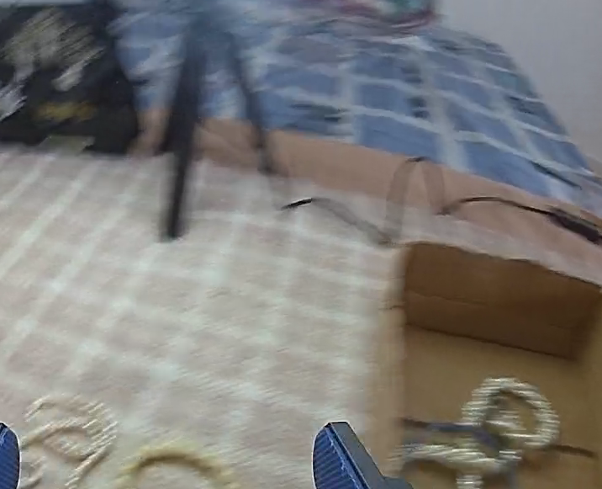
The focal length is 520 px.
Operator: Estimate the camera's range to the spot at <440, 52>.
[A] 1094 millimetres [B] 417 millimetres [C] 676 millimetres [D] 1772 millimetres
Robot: A
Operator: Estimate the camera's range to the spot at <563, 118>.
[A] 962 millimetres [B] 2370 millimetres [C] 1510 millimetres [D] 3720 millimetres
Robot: C
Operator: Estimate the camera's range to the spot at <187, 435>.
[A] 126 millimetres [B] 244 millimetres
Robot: B
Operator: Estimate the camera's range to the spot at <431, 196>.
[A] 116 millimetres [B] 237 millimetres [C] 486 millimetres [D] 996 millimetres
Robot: C
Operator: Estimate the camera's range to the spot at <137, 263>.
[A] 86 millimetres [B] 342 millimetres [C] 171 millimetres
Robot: B
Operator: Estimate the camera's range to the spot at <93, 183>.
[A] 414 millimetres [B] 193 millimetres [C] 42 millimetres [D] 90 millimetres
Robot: A
